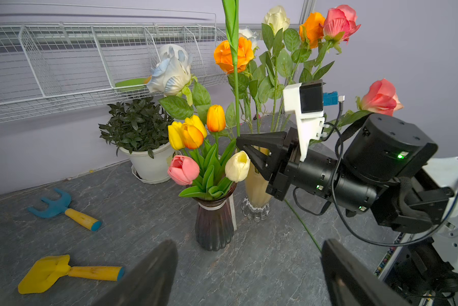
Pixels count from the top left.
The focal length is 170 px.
the pale yellow vase located at (257, 185) left or right of hand = Right.
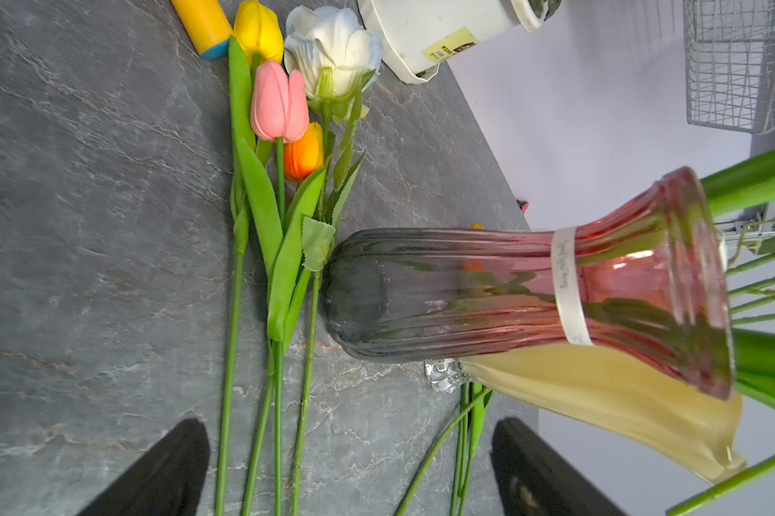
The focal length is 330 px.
the dark purple vase located at (479, 292) left or right of hand = Right.
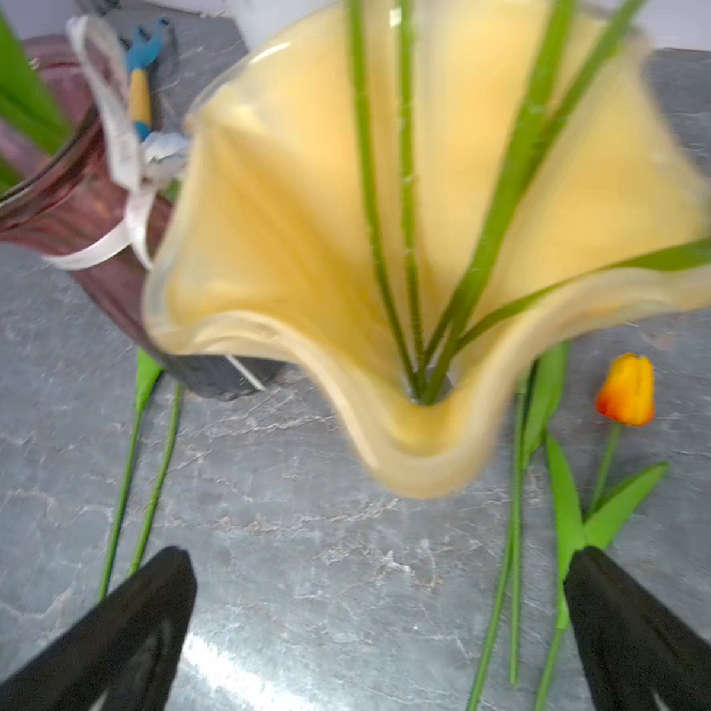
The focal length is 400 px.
the orange tulip left or right of hand = Right.
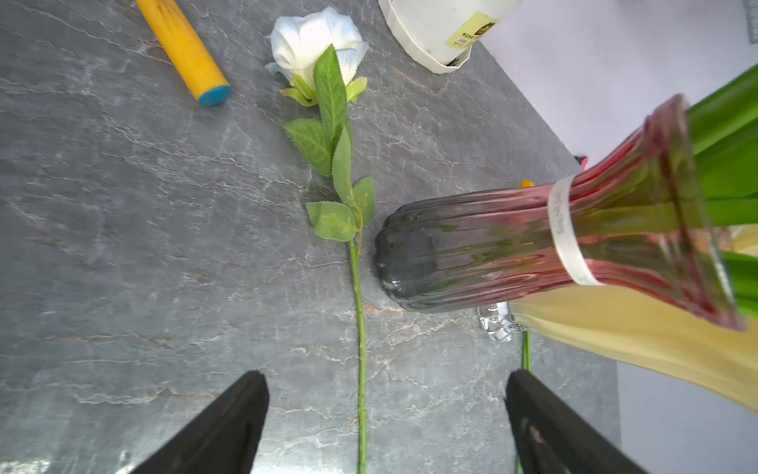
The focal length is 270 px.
the white rose located at (318, 36) left or right of hand = Left.
